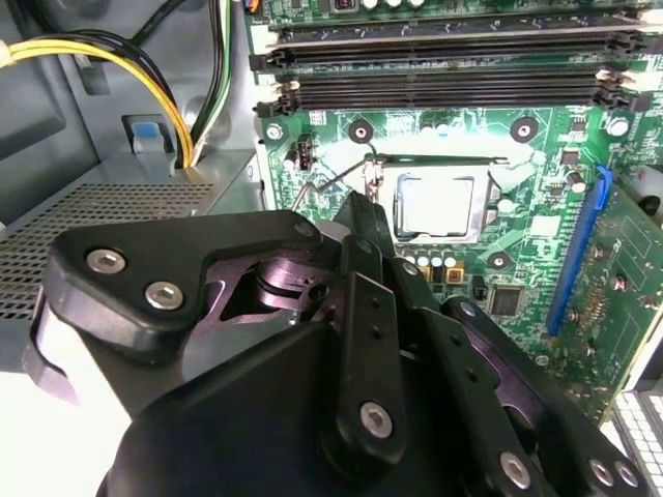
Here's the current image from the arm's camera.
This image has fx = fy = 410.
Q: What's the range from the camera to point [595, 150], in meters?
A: 0.187 meters
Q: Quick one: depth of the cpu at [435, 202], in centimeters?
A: 20.8 centimeters
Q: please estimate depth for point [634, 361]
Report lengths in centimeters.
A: 16.3 centimeters
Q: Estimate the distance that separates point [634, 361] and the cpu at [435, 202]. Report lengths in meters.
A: 0.107 meters
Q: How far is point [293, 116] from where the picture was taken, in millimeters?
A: 201 millimeters
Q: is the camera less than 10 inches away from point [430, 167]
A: yes
